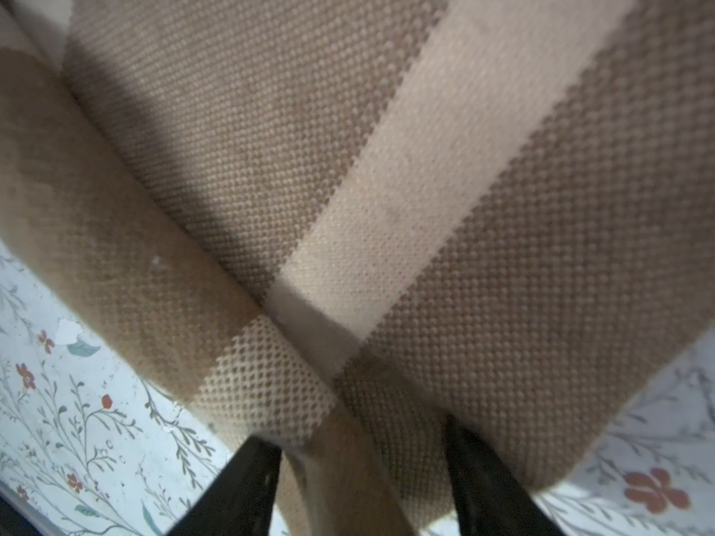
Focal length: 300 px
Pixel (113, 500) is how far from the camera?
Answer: about 20.0 cm
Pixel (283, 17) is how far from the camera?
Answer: about 7.0 cm
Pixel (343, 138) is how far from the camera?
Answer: about 7.3 cm
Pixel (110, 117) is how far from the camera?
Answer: about 9.4 cm
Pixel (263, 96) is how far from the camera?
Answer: about 7.7 cm
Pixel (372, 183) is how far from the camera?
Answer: about 7.5 cm
